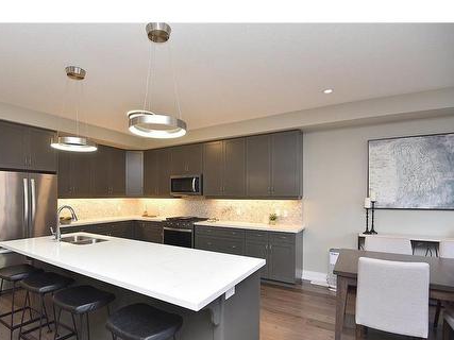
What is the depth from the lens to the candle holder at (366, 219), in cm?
366.6
